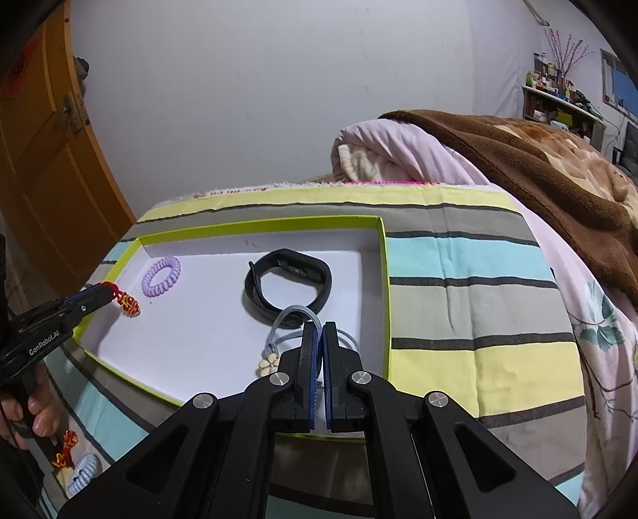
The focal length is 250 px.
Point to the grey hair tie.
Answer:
[273, 331]

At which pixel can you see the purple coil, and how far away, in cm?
(160,276), 22.5 cm

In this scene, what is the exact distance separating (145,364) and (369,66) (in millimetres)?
1375

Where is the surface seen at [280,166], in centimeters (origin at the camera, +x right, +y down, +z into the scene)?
(-19.0, -52.5, 118.4)

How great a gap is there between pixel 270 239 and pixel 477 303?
0.577 ft

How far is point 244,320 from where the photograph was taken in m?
0.172

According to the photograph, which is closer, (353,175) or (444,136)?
(444,136)

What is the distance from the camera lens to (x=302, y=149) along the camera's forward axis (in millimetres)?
1151

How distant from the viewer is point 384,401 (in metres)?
0.065

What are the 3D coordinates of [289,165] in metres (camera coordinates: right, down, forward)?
(-0.143, -0.531, 1.195)

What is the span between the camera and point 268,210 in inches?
10.95

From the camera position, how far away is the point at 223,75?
0.785 metres

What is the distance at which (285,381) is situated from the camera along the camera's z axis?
3.02 inches

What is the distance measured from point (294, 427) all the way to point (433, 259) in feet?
0.542

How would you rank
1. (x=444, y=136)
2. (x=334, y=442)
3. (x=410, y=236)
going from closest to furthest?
(x=334, y=442) < (x=410, y=236) < (x=444, y=136)

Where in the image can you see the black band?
(288,281)

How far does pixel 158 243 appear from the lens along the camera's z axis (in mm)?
243

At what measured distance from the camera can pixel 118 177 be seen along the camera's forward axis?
3.059ft

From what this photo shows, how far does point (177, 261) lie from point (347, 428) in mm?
235

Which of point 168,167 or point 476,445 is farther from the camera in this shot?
point 168,167

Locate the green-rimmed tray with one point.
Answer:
(383, 279)
